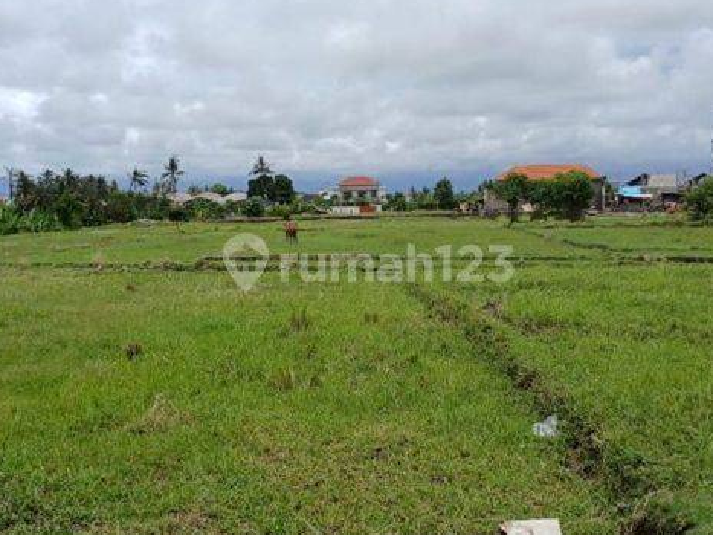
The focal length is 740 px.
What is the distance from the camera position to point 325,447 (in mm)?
6120

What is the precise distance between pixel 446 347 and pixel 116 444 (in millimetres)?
4685

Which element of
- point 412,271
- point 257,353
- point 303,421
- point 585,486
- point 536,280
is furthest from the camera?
point 412,271

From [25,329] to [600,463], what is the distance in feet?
27.8

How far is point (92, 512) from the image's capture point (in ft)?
16.4

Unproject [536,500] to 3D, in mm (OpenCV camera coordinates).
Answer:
(1264, 1633, 5151)

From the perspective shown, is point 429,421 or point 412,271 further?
point 412,271

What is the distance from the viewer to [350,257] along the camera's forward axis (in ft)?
71.5

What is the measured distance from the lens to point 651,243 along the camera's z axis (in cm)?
2624

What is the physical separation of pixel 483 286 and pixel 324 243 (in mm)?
14158

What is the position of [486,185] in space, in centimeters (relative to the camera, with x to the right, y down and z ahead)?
(1370, -862, 7737)

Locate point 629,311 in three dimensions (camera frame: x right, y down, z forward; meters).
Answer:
(4.27, 0.68, 11.43)

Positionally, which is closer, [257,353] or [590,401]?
[590,401]

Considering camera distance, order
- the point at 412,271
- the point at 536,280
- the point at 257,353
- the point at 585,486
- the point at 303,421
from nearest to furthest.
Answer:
1. the point at 585,486
2. the point at 303,421
3. the point at 257,353
4. the point at 536,280
5. the point at 412,271

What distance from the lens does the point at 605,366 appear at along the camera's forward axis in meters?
8.07

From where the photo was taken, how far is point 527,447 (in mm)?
6101

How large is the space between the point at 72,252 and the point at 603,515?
23746mm

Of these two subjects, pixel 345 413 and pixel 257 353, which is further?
pixel 257 353

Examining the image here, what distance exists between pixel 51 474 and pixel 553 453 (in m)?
3.94

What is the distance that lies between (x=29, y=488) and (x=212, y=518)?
1436 mm

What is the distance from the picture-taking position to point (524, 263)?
20133 millimetres

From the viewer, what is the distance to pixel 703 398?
683 centimetres

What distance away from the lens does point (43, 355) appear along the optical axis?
9.30m
